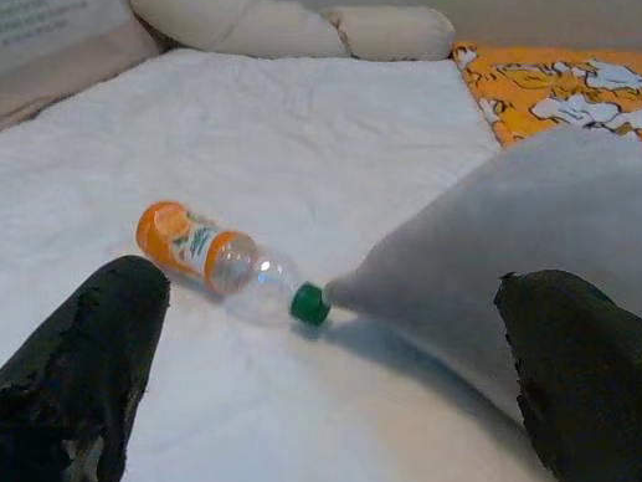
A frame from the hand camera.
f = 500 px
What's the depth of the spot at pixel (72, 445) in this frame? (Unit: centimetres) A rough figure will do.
6

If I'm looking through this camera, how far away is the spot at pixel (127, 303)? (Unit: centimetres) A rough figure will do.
8

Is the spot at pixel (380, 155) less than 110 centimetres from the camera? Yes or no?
yes

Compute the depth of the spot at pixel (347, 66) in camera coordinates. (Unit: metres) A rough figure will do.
1.06

